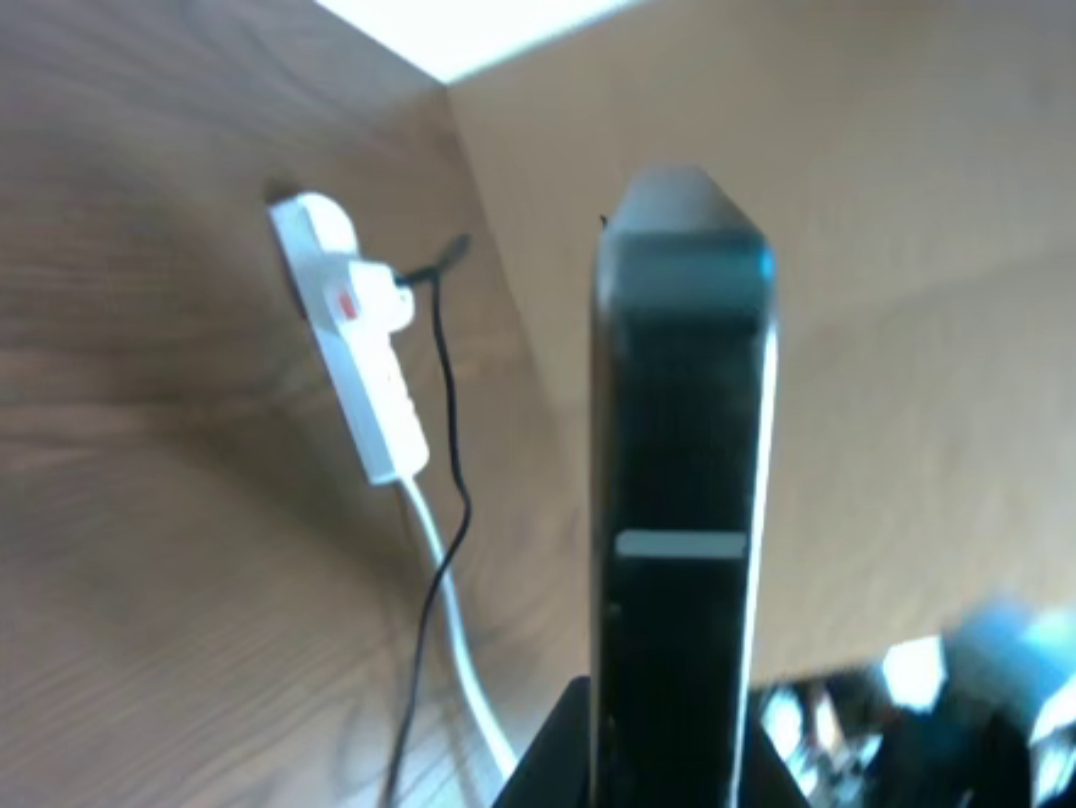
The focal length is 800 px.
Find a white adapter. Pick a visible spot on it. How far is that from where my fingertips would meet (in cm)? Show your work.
Where the fingertips would meet: pixel (647, 721), depth ≈ 9.5 cm
White adapter: pixel (359, 306), depth ≈ 52.4 cm
Ahead = object depth - fingertip depth = 52.4 - 9.5 = 42.9 cm
Right of the fingertips ≈ -19.5 cm
Down from the fingertips ≈ -12.3 cm
Straight-line distance = √(ahead² + right² + down²) = √(42.9² + (-19.5)² + (-12.3)²) = 48.7 cm
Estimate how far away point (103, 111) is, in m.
0.420
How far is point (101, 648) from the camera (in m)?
0.335
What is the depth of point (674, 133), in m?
0.924
